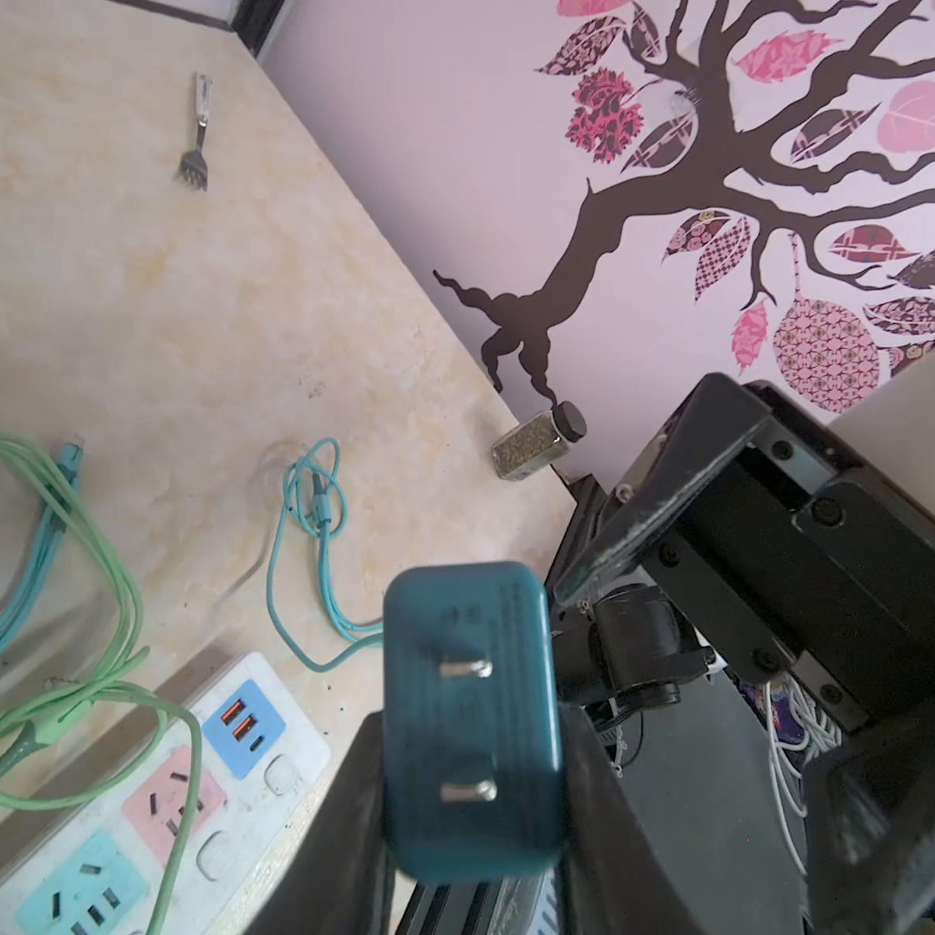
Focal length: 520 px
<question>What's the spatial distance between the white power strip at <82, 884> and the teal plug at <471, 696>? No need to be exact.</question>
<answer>approximately 0.25 m</answer>
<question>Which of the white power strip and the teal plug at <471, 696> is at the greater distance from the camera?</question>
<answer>the white power strip</answer>
